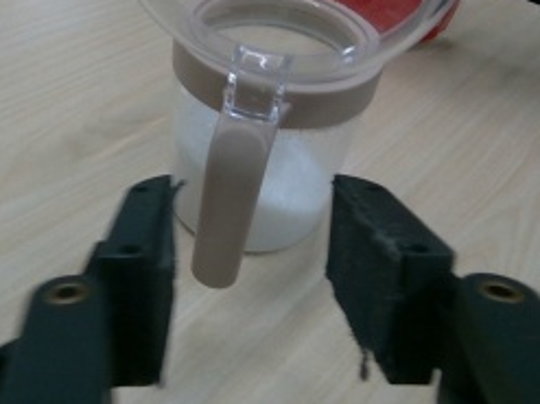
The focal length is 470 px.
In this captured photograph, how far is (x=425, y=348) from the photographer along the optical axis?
0.08m

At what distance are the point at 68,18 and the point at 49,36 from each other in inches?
1.12

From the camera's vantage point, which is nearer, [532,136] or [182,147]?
[182,147]

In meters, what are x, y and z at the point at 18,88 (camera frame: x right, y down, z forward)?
(-0.148, -0.067, 0.260)

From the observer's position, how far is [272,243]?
213mm

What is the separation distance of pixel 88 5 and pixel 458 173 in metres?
0.29

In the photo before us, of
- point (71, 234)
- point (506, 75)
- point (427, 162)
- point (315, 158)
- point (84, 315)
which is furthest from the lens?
point (506, 75)

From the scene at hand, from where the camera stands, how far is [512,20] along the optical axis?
463 mm

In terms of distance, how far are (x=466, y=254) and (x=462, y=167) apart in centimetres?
6.8

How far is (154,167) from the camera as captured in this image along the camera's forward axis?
0.787 feet

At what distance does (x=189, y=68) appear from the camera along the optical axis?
0.16 metres

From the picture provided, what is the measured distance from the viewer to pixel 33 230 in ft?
0.66

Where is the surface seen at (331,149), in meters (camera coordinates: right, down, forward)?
(0.023, -0.020, 0.182)

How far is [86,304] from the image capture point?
0.215 feet

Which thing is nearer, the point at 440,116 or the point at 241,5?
the point at 241,5

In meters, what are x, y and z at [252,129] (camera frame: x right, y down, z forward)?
(-0.005, -0.021, 0.137)

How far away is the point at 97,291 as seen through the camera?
6.8 centimetres

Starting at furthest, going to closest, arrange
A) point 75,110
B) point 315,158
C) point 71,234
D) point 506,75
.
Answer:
1. point 506,75
2. point 75,110
3. point 71,234
4. point 315,158

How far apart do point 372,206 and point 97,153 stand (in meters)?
0.18

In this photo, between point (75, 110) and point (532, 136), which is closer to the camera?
point (75, 110)

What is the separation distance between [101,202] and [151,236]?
0.15 meters

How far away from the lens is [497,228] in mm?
258
